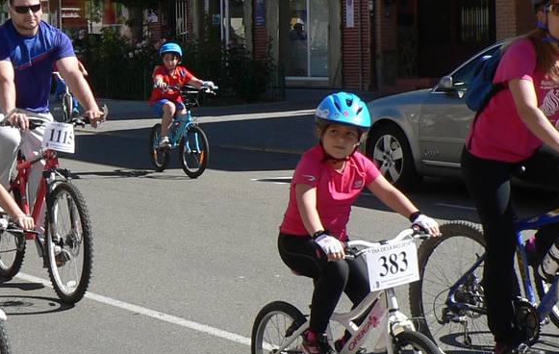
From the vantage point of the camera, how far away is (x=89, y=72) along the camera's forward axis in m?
33.0

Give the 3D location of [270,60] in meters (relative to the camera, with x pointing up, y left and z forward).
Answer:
(2.43, 0.19, 31.08)

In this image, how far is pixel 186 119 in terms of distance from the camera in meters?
16.6

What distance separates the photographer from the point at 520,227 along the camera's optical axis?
21.4 ft

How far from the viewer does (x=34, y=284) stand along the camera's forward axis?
9.44 meters

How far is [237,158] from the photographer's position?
19016 millimetres

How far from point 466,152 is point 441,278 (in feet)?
2.28

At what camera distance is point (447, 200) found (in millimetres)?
13882

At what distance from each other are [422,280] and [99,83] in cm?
2632

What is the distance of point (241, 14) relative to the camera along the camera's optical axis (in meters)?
32.8

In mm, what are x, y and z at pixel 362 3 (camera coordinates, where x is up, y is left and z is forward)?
(3447, -1631, 29817)

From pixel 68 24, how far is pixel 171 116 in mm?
22584

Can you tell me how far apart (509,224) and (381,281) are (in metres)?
1.22

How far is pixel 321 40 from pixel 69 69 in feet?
72.6

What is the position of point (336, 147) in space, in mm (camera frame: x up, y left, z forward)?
(112, -216, 5735)

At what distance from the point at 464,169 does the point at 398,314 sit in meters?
1.33

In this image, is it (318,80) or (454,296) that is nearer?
(454,296)

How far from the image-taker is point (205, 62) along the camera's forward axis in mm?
28978

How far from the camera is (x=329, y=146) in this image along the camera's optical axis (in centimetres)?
574

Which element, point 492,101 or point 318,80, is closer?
point 492,101
